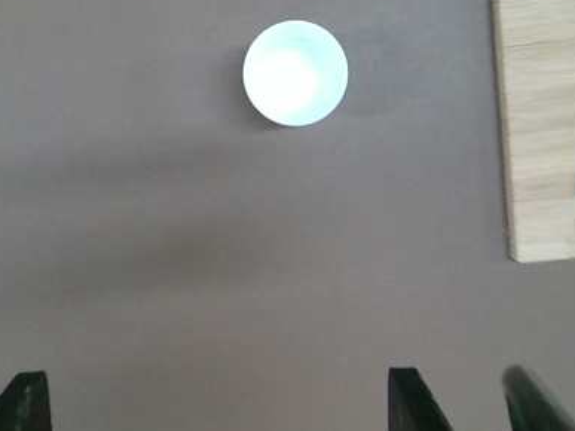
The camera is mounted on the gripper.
How far is the surface at (312, 67) from where the picture was taken? Answer in centimetres. -> ~48.2 cm
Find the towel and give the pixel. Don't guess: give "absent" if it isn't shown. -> absent
Point to the board, then give the depth in centimetres. Don't guess: give "absent" if it isn't shown. -> (548, 122), 49.4 cm
